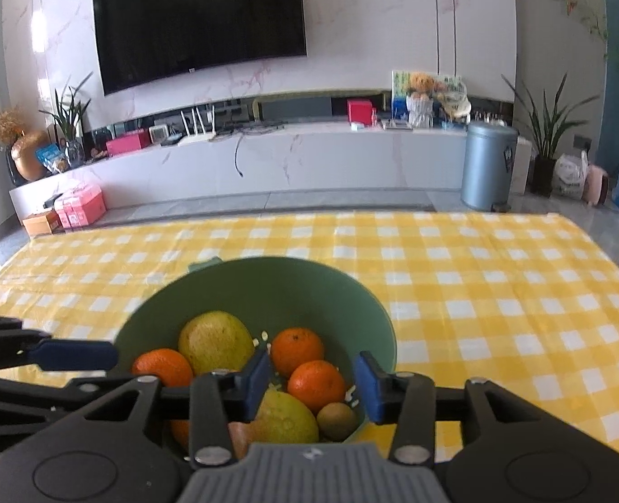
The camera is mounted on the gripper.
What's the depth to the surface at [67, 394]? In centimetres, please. 9.7 centimetres
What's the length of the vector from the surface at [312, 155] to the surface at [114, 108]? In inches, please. 51.9 inches
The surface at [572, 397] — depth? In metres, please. 0.212 metres
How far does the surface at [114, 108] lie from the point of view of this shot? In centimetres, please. 173.5 centimetres
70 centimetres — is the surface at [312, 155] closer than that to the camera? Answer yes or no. no
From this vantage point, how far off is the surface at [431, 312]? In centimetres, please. 32.8 centimetres
